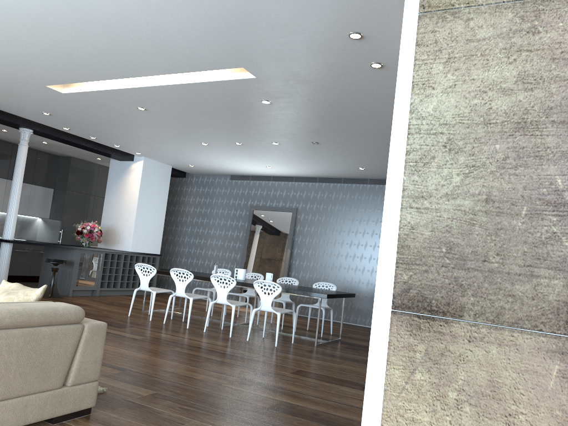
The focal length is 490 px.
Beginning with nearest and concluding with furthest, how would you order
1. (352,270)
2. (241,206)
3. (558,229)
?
(558,229), (352,270), (241,206)

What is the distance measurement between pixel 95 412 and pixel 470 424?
8.52 ft

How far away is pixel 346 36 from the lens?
4042mm

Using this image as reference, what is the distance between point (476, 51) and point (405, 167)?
428 mm

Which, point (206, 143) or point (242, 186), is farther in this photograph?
point (242, 186)

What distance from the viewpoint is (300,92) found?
217 inches

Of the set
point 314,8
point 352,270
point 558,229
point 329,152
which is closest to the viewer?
point 558,229

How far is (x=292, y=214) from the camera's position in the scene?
10810 mm

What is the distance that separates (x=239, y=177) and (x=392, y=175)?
9.48 meters

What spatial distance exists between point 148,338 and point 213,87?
3086mm

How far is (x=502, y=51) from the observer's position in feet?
5.03

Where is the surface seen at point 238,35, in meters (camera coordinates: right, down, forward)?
(-0.39, -1.53, 4.24)

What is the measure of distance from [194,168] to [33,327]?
29.1 feet

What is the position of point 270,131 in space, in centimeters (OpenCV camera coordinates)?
(-19, -121, 733)

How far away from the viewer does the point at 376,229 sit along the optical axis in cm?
996

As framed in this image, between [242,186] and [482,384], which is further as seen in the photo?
[242,186]

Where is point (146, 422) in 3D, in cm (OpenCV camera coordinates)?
(-87, 133, 313)

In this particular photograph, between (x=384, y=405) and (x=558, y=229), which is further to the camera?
(x=384, y=405)

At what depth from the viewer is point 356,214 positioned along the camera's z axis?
1019 centimetres

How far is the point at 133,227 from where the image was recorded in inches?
413

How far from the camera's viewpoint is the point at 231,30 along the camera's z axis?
417 cm

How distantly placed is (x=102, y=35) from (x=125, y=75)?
105cm

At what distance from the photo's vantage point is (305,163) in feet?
30.9
